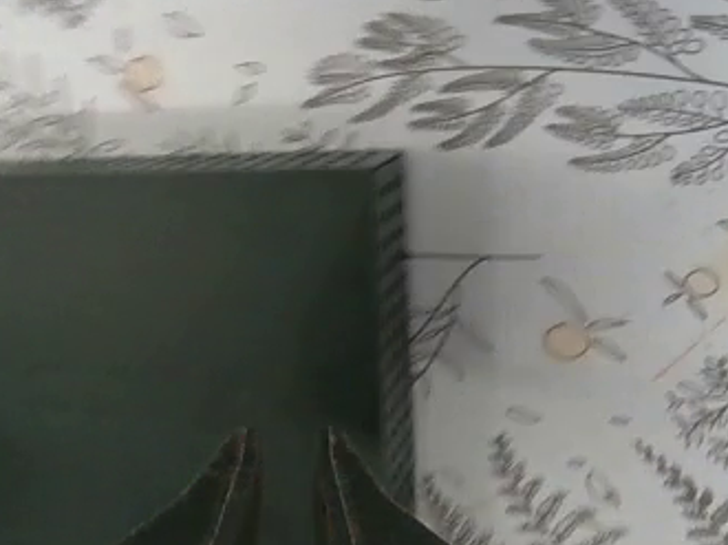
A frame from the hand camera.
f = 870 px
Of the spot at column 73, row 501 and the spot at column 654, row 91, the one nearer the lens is the spot at column 654, row 91.
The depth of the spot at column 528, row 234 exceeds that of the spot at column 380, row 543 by 8.5 cm.
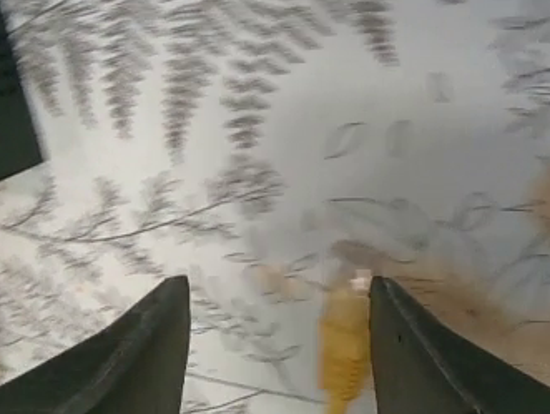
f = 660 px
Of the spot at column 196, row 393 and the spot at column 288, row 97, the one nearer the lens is the spot at column 288, row 97.
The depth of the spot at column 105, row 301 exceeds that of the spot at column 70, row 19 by 3.6 cm.
